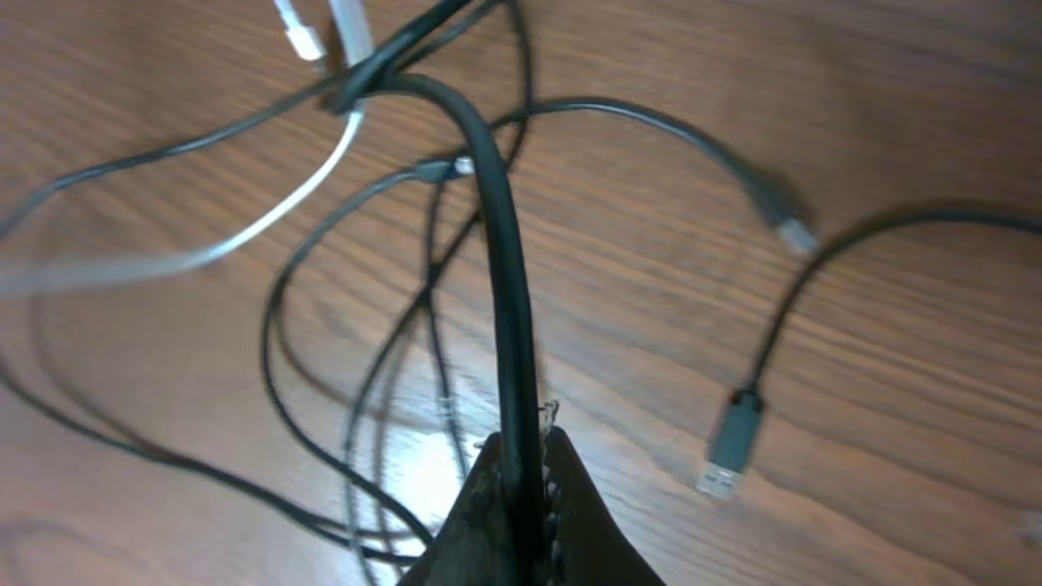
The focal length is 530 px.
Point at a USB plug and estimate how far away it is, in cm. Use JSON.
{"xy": [728, 453], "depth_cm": 21.6}
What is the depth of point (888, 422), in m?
0.204
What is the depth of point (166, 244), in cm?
29.6
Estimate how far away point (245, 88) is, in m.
0.280
